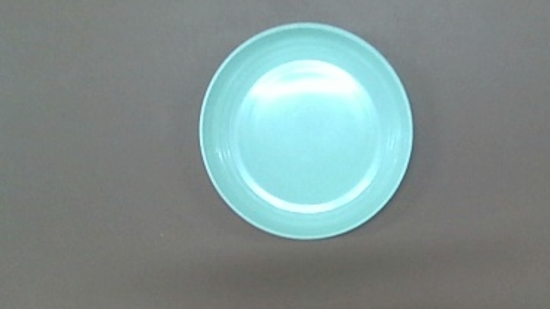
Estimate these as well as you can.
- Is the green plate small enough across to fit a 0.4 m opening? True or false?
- true
